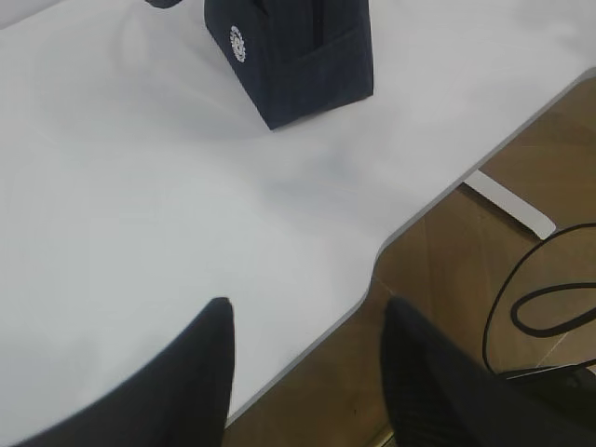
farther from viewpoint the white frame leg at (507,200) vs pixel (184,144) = white frame leg at (507,200)
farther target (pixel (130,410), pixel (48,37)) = pixel (48,37)
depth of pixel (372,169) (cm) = 42.7
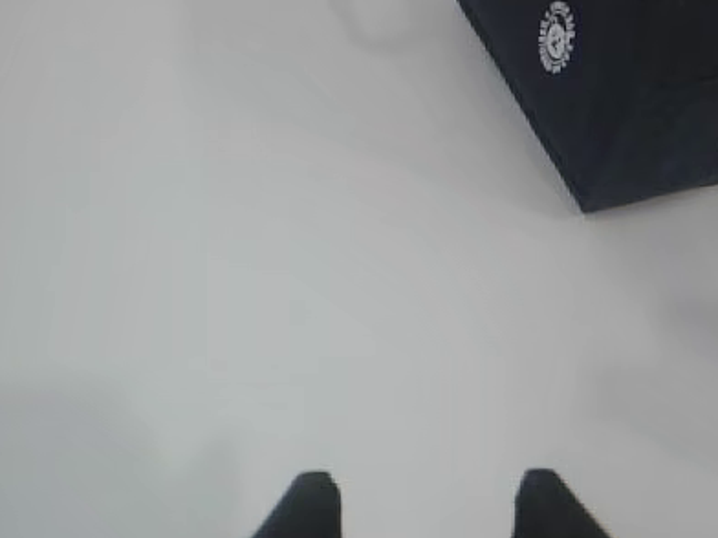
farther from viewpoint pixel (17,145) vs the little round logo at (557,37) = pixel (17,145)
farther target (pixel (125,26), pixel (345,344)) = pixel (125,26)
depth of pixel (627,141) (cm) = 42.4
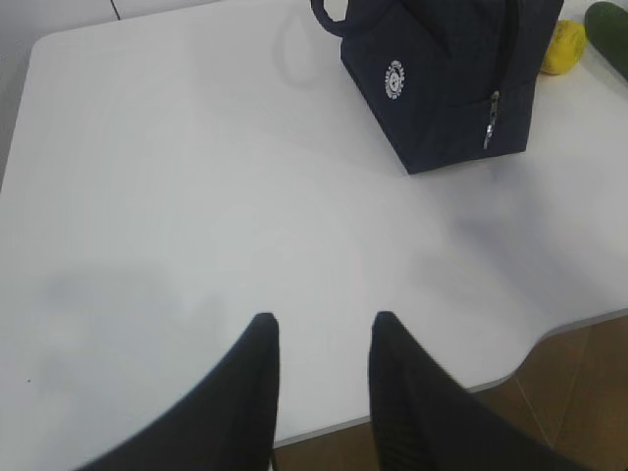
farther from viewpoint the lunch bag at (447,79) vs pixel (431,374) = lunch bag at (447,79)
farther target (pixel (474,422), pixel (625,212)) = pixel (625,212)
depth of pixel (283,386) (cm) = 35.0
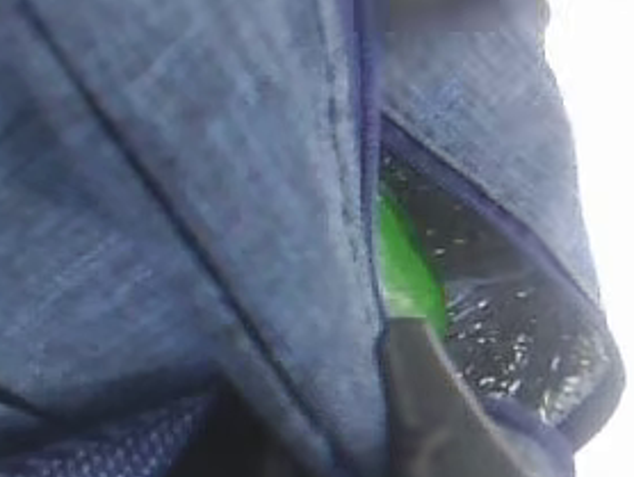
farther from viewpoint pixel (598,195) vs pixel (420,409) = pixel (598,195)
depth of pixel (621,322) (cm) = 32.7
